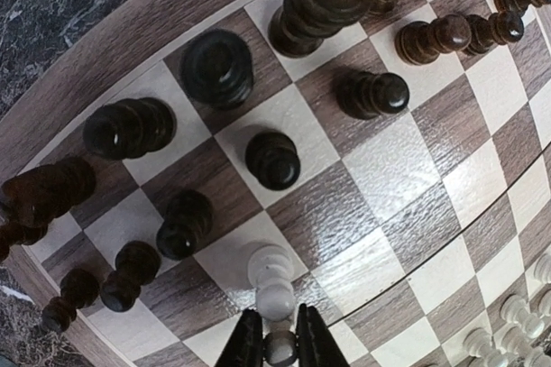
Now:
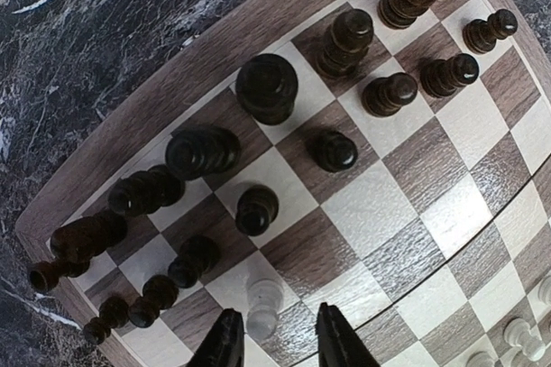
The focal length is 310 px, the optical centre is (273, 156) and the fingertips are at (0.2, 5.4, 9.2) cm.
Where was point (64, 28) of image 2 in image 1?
out of view
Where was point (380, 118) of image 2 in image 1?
[412, 66]
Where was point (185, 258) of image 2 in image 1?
[179, 220]
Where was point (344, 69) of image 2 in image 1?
[384, 3]
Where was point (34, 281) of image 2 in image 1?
out of view
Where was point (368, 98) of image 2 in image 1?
[407, 41]
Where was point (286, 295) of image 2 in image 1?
[294, 264]
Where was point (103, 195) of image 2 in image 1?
[68, 137]
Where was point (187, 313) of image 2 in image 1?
[169, 288]
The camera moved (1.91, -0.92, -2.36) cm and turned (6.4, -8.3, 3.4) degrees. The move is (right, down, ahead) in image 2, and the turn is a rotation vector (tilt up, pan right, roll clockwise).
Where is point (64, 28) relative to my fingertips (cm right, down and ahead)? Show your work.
Same point in image 1: out of view, so can't triangulate
Estimated depth ≈ 15.3 cm
Right of the camera ≈ -13.2 cm
Down from the camera ≈ -8.1 cm
Offset = (right, down, depth) − fingertips = (-13.2, -8.1, 15.3) − (0.2, 5.4, 9.2) = (-13.4, -13.5, 6.1) cm
Between the fingers? no
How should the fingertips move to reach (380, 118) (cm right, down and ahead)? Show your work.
Same point in image 1: (412, 66)
Lens distortion: too large to triangulate
Estimated depth ≈ 11.8 cm
Right of the camera = (x − centre x) × depth ÷ focal length = (380 − 273) × 11.8 ÷ 310 = 4.1 cm
Down from the camera = (y − centre y) × depth ÷ focal length = (118 − 156) × 11.8 ÷ 310 = -1.4 cm
Offset = (right, down, depth) − fingertips = (4.1, -1.4, 11.8) − (0.2, 5.4, 9.2) = (3.9, -6.8, 2.6) cm
Between the fingers? no
